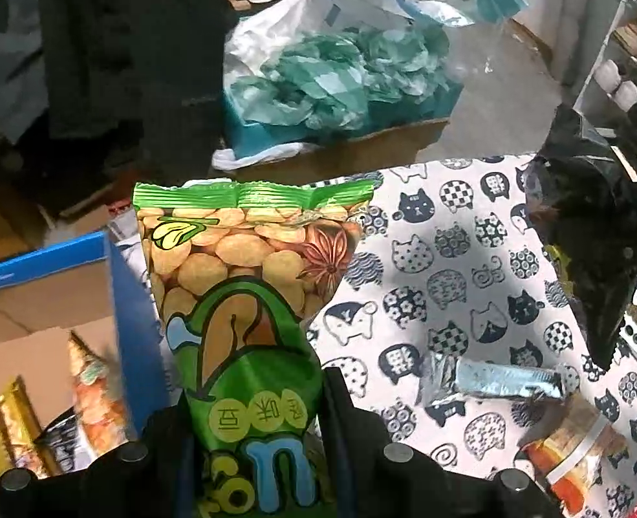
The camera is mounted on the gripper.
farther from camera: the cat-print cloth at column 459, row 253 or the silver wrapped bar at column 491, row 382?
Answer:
cat-print cloth
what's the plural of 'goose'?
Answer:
geese
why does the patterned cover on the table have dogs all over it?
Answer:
those are actually cats printed on it, not dogs.
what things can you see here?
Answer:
there's a green snack packet in the gripper, a silvery wrapped bar, a few other snack packets, a black plastic bag, an open box and a cat-print cover.
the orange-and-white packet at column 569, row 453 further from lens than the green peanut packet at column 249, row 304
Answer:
Yes.
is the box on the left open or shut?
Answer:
it's open
